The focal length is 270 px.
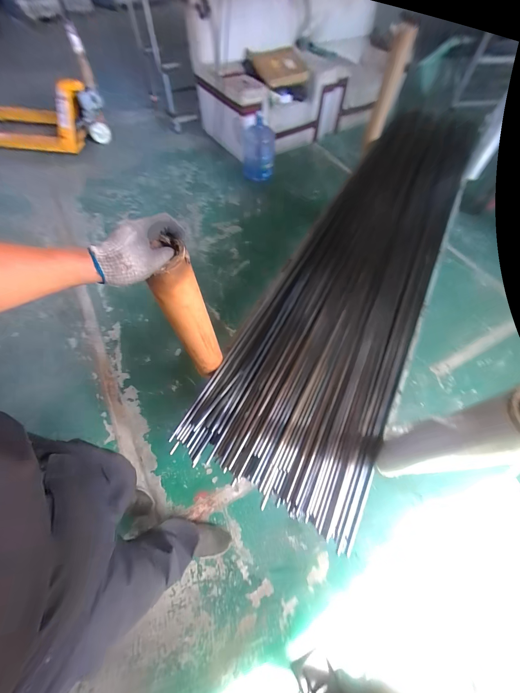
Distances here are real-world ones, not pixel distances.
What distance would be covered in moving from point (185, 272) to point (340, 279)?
0.686 metres

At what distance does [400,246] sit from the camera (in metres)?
1.076

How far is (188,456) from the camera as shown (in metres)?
1.298

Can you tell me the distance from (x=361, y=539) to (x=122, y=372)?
55.33 inches

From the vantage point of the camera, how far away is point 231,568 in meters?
1.120

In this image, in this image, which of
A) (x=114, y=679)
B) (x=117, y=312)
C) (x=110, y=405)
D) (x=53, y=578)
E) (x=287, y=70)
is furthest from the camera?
(x=287, y=70)

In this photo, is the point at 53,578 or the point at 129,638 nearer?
the point at 53,578

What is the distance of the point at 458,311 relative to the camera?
1.846m

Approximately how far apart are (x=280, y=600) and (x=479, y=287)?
2.087m

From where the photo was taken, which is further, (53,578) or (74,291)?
(74,291)

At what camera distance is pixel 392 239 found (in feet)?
3.570

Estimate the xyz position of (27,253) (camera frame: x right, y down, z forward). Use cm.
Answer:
(-29.9, -12.0, 35.1)

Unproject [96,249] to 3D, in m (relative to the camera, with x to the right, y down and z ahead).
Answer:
(-0.249, -0.148, 0.416)

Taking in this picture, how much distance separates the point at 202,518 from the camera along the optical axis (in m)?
1.200

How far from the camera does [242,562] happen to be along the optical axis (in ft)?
3.703

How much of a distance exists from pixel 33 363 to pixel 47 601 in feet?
5.332

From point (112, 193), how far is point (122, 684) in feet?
9.076

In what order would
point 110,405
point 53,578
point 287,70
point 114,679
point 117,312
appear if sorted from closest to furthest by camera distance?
1. point 53,578
2. point 114,679
3. point 110,405
4. point 117,312
5. point 287,70

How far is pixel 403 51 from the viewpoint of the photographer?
3.869 feet

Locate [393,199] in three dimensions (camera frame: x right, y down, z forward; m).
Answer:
(0.598, -0.655, 1.220)

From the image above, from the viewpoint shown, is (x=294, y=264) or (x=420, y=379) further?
(x=420, y=379)

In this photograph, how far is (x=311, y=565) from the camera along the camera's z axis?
3.648ft

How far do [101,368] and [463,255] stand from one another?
2474mm
